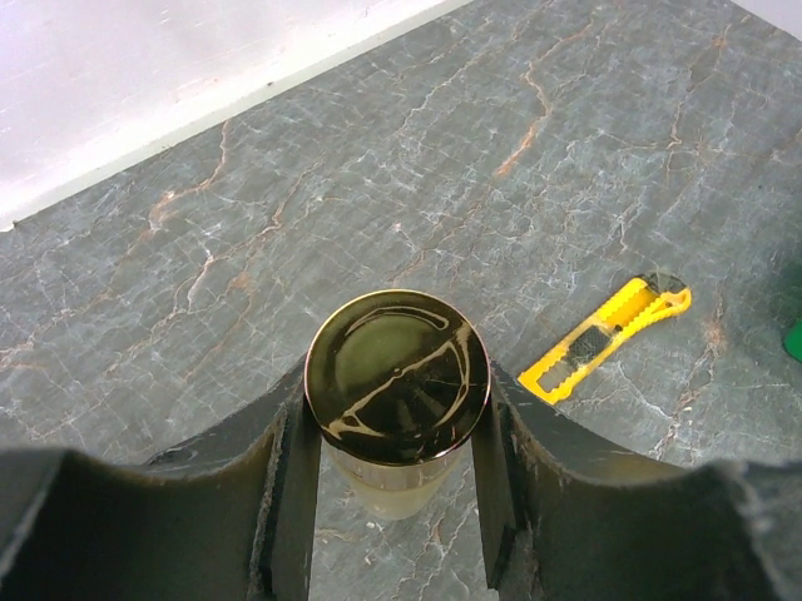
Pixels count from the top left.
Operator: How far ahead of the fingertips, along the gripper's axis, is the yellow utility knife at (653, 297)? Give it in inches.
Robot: 4.1 inches.
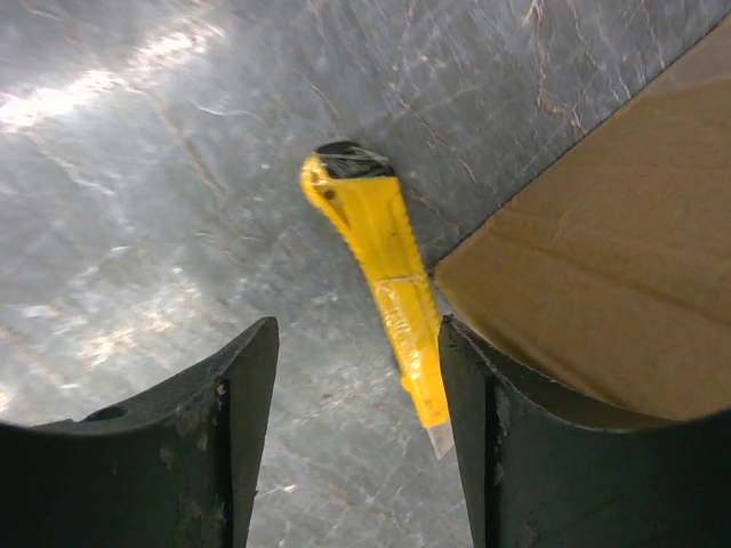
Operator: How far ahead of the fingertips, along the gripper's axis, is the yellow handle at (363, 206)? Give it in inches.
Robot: 1.6 inches.
